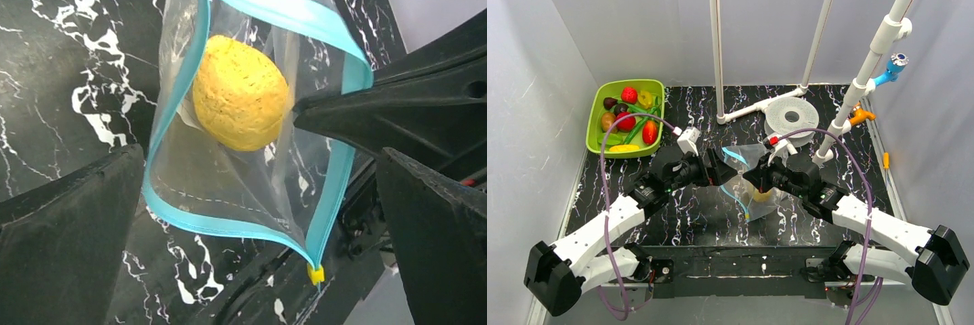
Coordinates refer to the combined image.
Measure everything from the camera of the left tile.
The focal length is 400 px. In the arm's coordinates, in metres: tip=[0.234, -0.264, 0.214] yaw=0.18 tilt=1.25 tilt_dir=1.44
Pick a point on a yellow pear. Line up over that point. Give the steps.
Yellow pear: at (240, 93)
Spot straight below the gripper: (77, 180)
Gap right in the picture ≈ 0.065 m
Gap up in the picture ≈ 0.057 m
Picture right, in the arm's axes = (cos(yaw), sin(yaw)) = (cos(0.18), sin(0.18)) = (0.984, 0.179)
Picture up, in the arm's axes = (-sin(yaw), cos(yaw)) = (-0.179, 0.984)
Move = gap right × picture right + gap up × picture up = 0.065 × (0.984, 0.179) + 0.057 × (-0.179, 0.984) = (0.054, 0.068) m
Target = tip + move = (0.234, -0.264) + (0.054, 0.068) = (0.288, -0.196) m
Distance to move = √(0.054² + 0.068²) = 0.087 m
Already lined up (within 0.02 m)? 0.087 ≥ 0.02, so no
